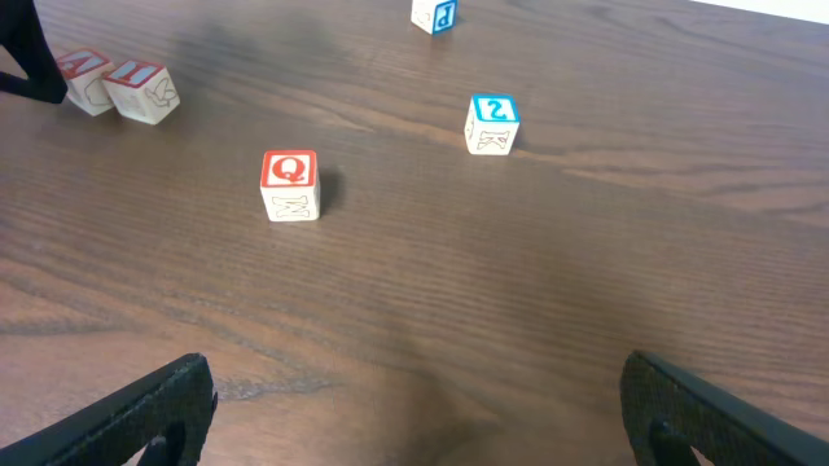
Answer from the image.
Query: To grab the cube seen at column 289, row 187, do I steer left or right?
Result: left
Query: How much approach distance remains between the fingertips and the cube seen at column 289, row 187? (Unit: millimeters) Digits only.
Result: 151
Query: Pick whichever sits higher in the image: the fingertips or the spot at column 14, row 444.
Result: the fingertips
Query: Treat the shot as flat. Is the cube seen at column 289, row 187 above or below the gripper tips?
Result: above
